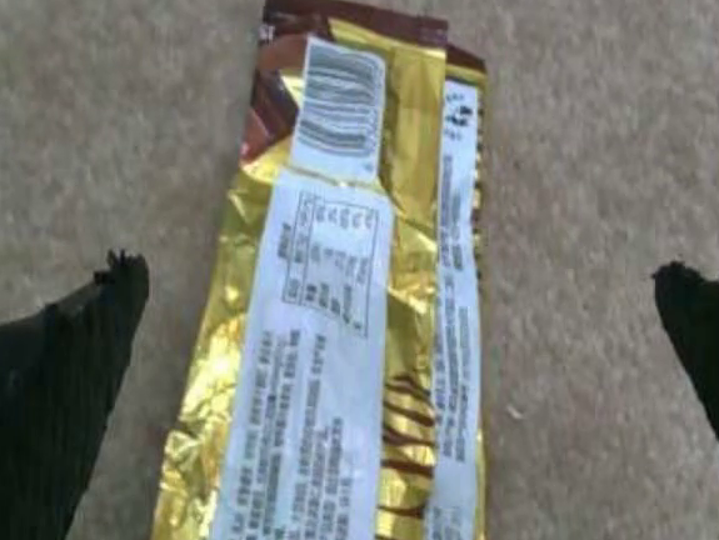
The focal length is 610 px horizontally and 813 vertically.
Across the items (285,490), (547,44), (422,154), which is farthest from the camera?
(547,44)

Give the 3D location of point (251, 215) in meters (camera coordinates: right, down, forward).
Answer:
(-0.029, -0.011, 0.162)

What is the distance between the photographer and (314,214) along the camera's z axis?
0.166 m

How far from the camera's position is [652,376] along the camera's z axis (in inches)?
7.17

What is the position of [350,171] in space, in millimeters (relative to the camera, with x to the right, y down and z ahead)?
(-3, -21, 176)

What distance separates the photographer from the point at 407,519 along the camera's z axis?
0.132 m

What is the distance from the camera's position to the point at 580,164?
21.4cm

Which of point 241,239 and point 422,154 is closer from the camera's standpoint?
point 241,239

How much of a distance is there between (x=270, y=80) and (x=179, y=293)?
5.8cm

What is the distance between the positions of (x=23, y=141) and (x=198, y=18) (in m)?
0.063

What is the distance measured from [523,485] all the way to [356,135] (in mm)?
87

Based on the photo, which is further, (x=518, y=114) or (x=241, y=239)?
(x=518, y=114)

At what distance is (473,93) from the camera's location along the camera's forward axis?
0.201 meters

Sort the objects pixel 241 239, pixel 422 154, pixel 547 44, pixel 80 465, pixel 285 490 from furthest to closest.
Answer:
pixel 547 44 > pixel 422 154 > pixel 241 239 > pixel 285 490 > pixel 80 465

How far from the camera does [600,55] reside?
243 mm

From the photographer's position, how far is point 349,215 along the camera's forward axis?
16.9cm

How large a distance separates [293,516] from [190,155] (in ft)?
0.290

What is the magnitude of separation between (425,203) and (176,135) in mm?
74

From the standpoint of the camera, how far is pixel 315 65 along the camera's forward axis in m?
0.191

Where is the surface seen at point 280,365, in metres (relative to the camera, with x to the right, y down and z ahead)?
(-0.018, 0.017, 0.142)

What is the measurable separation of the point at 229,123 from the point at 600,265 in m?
0.122

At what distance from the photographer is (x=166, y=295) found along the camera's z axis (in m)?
0.158

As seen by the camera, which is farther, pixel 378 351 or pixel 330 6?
pixel 330 6
